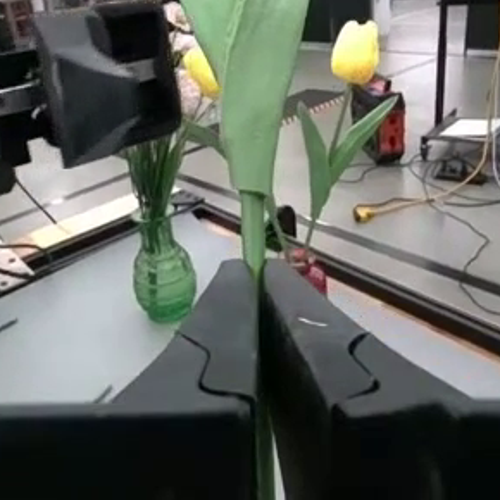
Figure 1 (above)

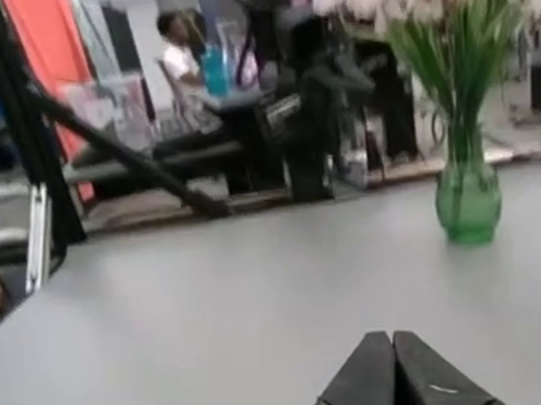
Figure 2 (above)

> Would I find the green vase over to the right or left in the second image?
right
